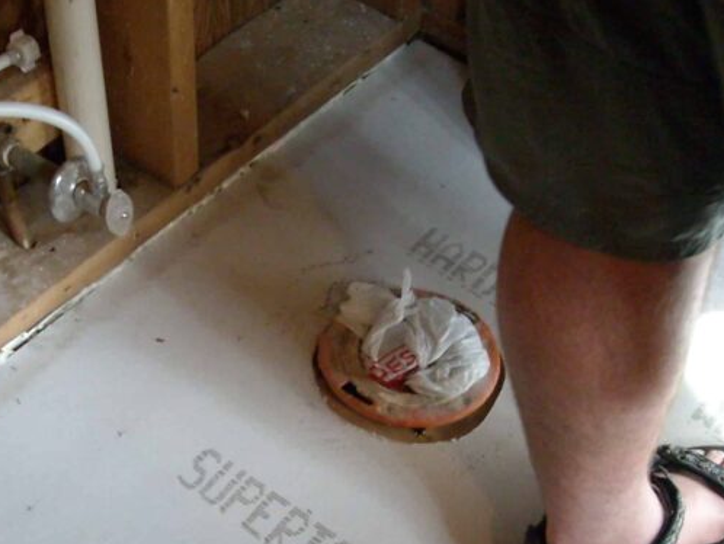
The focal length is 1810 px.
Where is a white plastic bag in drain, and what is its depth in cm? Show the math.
Position in the image: (415, 339)
Opposite edges: (346, 298), (480, 378)
Span in pixels = √((480 − 346)² + (378 − 298)²) = 156 px
Actual span ≈ 14.8 cm
Depth = focal length × actual span ÷ span in pixels = 1810 × 14.8 ÷ 156 = 171.7 cm
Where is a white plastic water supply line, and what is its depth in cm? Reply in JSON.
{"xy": [21, 115], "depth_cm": 163.3}
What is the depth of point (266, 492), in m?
1.64
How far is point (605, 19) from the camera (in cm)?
115.8
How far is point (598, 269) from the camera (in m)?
1.31
